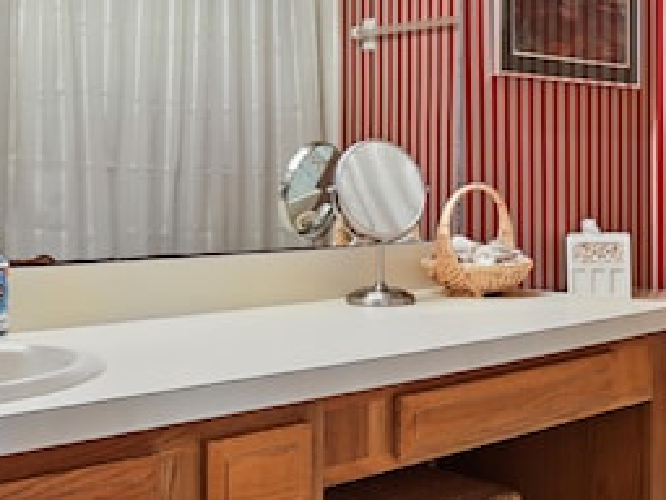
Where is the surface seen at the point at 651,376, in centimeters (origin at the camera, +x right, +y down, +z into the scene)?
(63, 25, 207)

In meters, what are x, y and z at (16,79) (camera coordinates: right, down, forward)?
(-0.53, -0.29, 1.75)

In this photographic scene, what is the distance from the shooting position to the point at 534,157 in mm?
2676

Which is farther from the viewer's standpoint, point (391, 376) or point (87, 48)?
point (87, 48)

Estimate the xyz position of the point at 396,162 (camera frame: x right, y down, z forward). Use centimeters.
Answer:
(14, -20, 231)

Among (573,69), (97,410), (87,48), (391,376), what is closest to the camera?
(97,410)

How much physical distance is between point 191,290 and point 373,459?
1.85 feet

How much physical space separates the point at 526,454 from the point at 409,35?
3.18ft

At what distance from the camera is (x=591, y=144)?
2853 mm

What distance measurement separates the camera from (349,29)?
7.31ft

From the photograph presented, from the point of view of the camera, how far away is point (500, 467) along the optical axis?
2.36 m

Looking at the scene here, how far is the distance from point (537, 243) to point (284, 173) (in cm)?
85

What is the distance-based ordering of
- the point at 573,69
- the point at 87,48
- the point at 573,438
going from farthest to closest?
the point at 573,69 > the point at 573,438 > the point at 87,48

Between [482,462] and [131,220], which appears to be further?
[482,462]

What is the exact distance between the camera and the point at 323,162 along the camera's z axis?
86.0 inches

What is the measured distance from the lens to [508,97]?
8.49 feet

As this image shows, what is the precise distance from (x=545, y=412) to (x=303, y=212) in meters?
0.65

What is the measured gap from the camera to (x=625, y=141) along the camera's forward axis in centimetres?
298

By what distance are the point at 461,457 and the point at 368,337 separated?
2.77ft

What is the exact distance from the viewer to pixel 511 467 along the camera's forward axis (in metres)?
2.34

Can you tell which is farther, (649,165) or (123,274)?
(649,165)

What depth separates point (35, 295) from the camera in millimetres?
1742

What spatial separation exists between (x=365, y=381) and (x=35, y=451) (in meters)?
0.50
